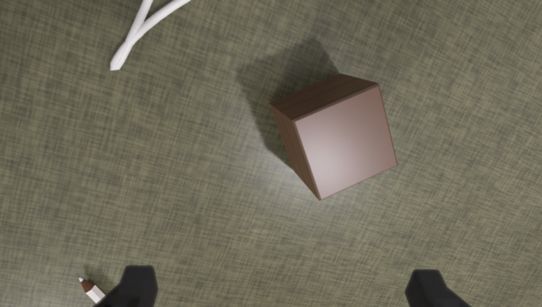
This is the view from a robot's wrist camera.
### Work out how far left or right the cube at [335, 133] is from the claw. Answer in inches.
right 1.5 in

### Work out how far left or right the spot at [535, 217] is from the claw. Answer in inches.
right 10.4 in

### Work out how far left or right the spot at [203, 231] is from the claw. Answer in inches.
left 2.1 in

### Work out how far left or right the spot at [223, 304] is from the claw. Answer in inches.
left 1.6 in

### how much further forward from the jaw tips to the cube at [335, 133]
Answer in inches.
about 4.6 in

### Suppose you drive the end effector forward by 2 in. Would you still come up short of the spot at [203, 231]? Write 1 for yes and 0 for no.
1

